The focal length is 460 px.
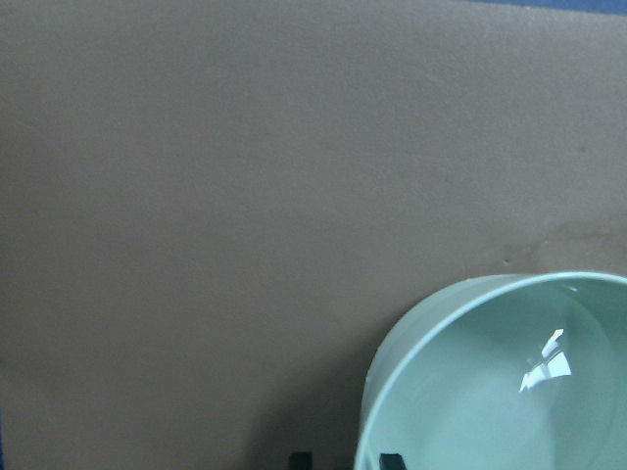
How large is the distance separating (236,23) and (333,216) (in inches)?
2.87

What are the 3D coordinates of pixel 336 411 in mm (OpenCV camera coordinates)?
(9, 66, 173)

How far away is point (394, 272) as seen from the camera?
0.168 meters

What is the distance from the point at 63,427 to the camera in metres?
0.165

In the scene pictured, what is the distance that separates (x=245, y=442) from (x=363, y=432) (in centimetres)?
5.6

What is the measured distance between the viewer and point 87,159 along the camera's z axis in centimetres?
15.4

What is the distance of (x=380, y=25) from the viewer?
0.156m

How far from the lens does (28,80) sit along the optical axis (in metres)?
0.149

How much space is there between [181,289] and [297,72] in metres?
0.086

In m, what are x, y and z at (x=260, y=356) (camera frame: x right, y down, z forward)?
(-0.020, 0.044, 0.168)

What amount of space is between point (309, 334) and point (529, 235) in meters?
0.090

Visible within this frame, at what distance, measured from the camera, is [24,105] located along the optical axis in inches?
5.89

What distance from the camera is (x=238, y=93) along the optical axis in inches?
6.10

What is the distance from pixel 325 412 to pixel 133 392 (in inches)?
2.80

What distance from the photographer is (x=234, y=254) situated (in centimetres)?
16.2

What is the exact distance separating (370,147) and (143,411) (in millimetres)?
127

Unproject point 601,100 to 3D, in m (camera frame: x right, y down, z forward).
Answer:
(0.105, -0.050, 0.166)

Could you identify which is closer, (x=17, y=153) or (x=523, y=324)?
(x=17, y=153)

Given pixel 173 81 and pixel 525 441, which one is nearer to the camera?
pixel 173 81

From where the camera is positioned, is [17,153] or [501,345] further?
[501,345]

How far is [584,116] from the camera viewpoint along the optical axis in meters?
0.167
